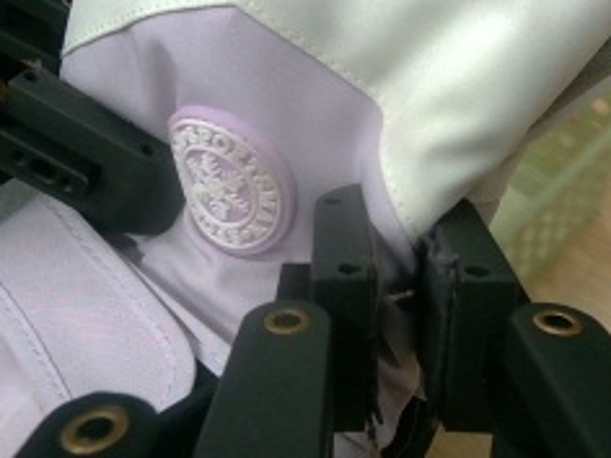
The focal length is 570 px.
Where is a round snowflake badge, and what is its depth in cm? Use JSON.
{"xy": [236, 179], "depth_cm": 9.5}
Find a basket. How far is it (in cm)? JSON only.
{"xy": [557, 187], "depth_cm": 25.8}
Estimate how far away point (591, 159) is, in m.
0.265
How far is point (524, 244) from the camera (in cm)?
27.1
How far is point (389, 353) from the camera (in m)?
0.094
